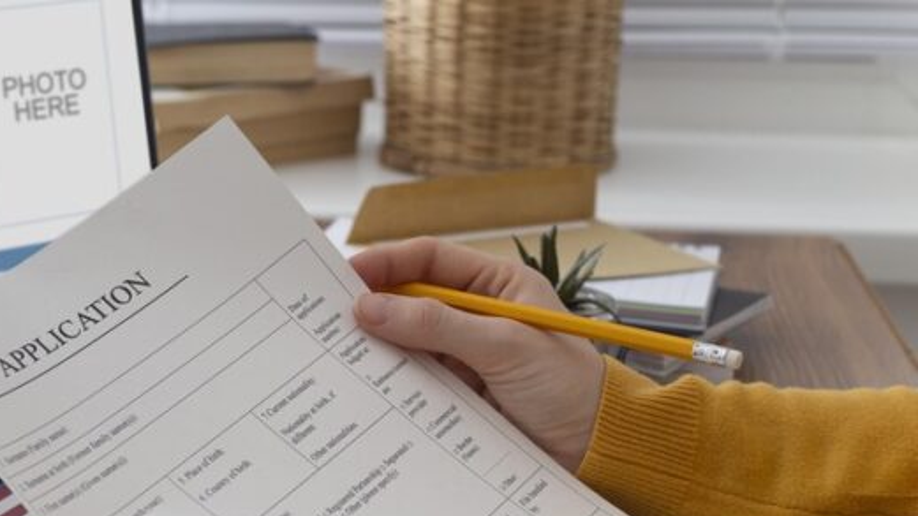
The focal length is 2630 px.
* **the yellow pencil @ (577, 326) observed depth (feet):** 4
